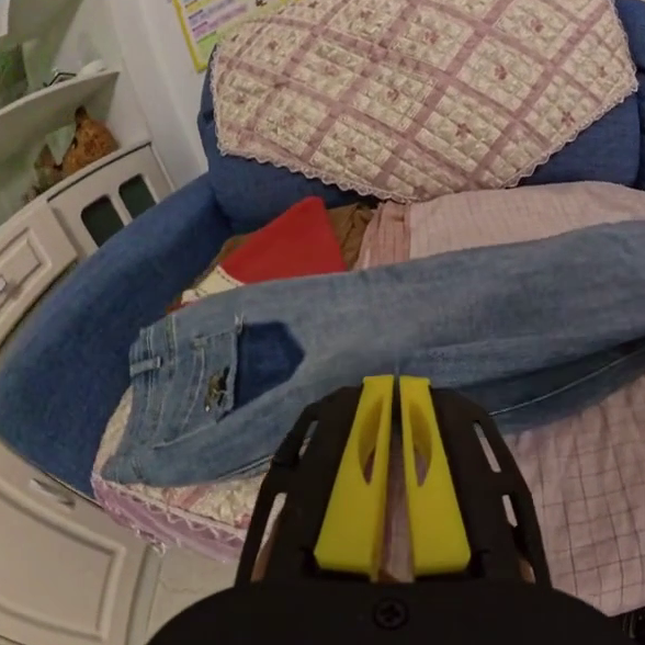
Question: depth of the spot at [261, 394]
[inches]
Answer: 12.2 inches

Question: depth of the spot at [570, 524]
[inches]
Answer: 5.1 inches

Question: depth of the spot at [357, 556]
[inches]
Answer: 2.1 inches

Question: depth of the spot at [316, 350]
[inches]
Answer: 12.4 inches

